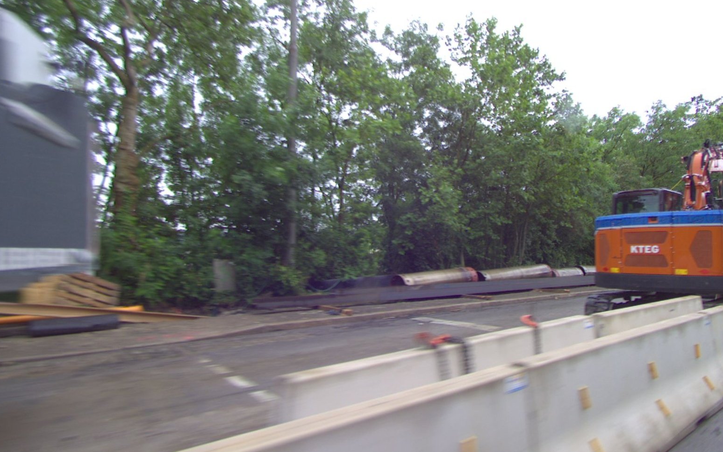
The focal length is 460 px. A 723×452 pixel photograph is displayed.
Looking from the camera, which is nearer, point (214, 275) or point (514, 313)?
point (514, 313)

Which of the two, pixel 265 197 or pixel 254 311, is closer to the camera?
pixel 254 311

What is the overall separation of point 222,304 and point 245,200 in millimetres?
2706

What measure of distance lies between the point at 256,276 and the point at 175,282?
2.07 m

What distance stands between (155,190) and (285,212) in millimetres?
5186

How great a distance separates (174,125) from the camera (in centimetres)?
1200

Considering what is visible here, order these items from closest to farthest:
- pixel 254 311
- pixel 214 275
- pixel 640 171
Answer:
pixel 254 311 → pixel 214 275 → pixel 640 171

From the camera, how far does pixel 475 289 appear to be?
14208 millimetres

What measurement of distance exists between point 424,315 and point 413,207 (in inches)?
299

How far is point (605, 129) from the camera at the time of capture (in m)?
36.9

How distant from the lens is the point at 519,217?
71.5 ft

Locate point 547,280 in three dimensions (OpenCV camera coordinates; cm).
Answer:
(685, 195, 1677)

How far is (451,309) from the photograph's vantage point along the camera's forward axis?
11.4m

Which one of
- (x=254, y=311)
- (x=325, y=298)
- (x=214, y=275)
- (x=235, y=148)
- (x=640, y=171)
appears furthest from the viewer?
(x=640, y=171)

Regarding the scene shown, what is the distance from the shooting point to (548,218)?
19.5 m

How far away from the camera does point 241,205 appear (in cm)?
1189

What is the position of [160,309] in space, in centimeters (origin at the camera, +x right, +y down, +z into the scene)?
(-398, 160, 932)

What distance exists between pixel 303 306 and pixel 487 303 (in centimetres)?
501

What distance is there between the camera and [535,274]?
55.1ft

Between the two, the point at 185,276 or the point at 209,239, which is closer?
the point at 185,276

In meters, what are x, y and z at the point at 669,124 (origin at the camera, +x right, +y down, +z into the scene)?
(22.72, -7.23, 33.67)

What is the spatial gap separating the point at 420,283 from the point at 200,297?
5.74 m

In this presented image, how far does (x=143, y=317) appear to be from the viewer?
9132 millimetres
